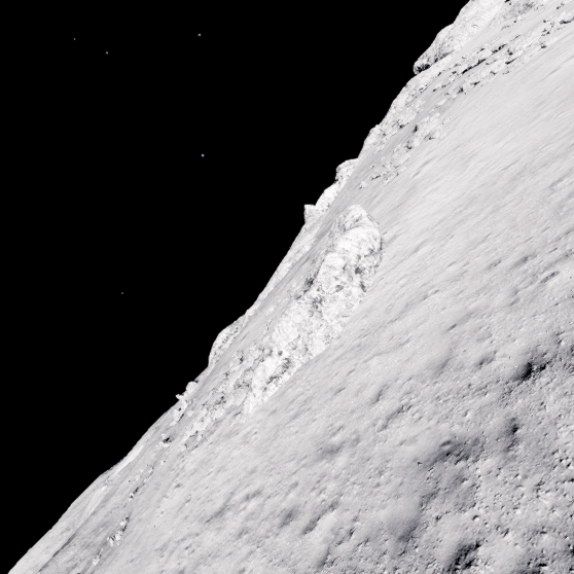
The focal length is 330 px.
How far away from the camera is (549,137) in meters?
14.1

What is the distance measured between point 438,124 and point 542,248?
2081 centimetres

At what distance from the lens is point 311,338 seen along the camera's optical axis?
1567cm

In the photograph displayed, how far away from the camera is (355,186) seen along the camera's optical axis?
33.1 meters

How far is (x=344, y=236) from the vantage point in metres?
16.8

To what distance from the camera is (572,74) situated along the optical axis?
17.0 metres

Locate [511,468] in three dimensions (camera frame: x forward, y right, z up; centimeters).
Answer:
(552, 372, -300)

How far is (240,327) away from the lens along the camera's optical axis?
115ft

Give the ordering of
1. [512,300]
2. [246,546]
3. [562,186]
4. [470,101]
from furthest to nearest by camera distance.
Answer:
1. [470,101]
2. [562,186]
3. [246,546]
4. [512,300]

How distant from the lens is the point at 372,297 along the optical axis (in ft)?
50.4

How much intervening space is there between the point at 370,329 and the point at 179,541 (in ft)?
36.4

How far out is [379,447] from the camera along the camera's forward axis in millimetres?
8330

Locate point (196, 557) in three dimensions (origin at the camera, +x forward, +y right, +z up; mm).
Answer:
(11174, -3008, -9044)

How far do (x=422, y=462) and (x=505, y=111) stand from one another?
21.6 meters

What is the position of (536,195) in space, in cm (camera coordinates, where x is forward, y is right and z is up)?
(1162, 882, 323)

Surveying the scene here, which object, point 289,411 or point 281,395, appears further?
point 281,395

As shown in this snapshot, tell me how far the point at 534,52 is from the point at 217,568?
3412 centimetres

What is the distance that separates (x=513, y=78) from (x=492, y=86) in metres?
1.82

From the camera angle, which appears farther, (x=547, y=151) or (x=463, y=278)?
(x=547, y=151)

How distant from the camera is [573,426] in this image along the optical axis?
17.3 ft

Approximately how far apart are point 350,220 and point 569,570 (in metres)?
19.1

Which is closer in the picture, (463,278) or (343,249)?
(463,278)

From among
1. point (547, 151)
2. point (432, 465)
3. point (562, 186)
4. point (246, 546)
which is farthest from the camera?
point (547, 151)
